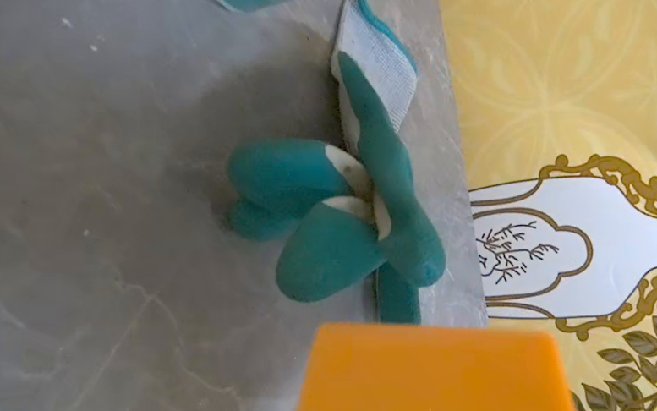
**depth of the spot at <119, 385>
Use centimeters.**
18.1cm

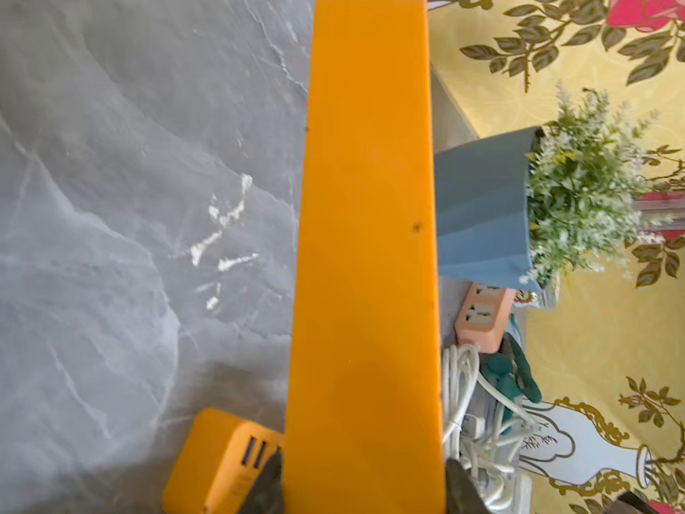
**depth of the spot at <19, 163>
Use centimeters.**
16.1cm

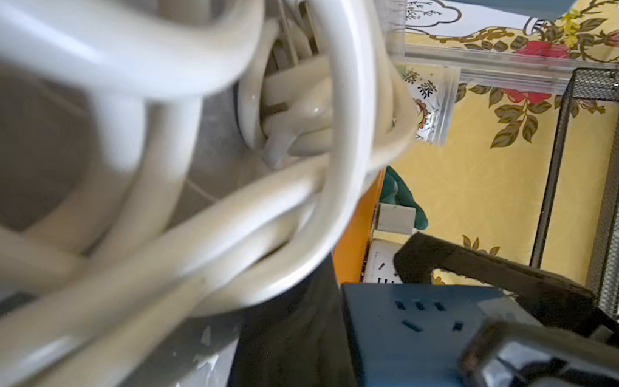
**depth of the spot at <376, 243>
Use centimeters.**
41.6cm

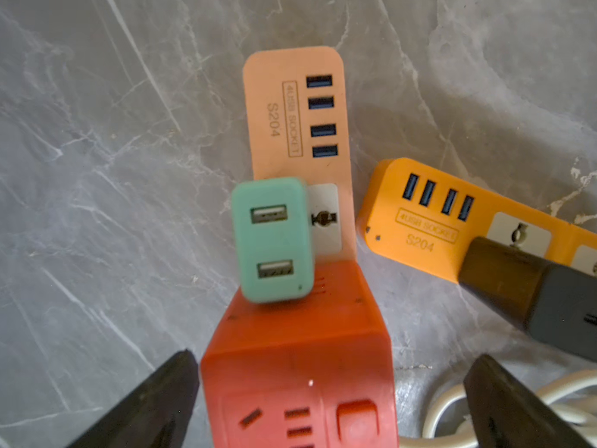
**depth of the spot at <480, 82>
Use centimeters.**
15.8cm

